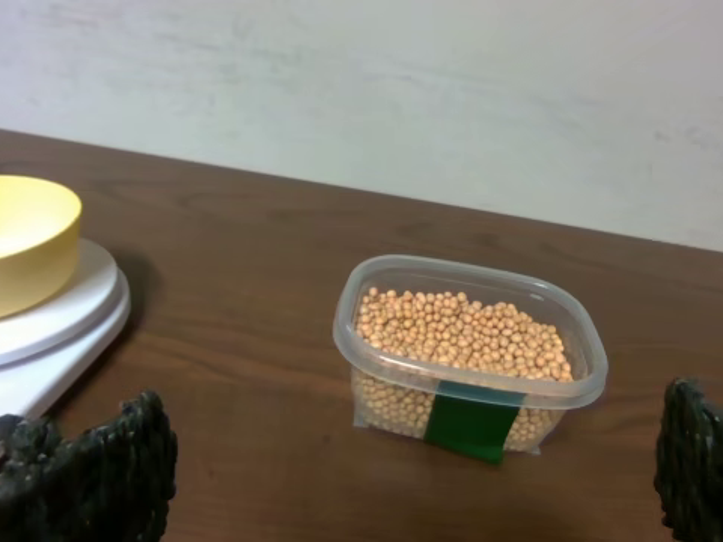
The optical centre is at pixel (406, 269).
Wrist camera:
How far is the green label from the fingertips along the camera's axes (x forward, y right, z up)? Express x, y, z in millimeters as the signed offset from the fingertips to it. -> (183, 36, -54)
